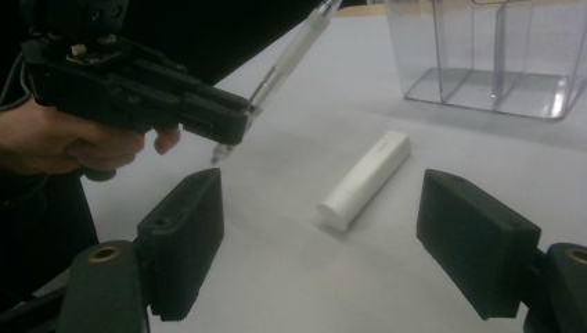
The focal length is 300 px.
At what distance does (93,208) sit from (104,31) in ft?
0.821

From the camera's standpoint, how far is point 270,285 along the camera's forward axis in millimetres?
204

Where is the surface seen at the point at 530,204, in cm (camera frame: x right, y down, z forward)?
(14.2, 2.3, 17.8)

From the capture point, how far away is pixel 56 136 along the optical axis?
0.197 meters

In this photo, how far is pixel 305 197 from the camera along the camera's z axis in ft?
0.826

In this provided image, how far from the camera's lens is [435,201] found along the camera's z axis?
0.090 metres

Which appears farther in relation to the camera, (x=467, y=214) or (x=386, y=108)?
(x=386, y=108)

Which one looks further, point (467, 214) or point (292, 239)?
point (292, 239)

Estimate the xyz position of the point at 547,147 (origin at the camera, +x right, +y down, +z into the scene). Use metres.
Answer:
(0.171, -0.013, 0.201)

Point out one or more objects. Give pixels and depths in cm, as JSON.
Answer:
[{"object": "white stick", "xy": [364, 179], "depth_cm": 21.2}]

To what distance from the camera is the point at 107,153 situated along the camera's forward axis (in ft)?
0.702

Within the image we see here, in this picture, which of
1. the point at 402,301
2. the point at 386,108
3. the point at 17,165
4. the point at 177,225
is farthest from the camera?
the point at 386,108

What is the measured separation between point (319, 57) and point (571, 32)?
1.029ft

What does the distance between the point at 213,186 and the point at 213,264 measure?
16.9 cm

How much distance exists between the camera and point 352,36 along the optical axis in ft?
1.507

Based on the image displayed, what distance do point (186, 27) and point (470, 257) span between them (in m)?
1.021

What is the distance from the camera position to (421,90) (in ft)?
0.907

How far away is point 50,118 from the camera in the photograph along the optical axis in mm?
190
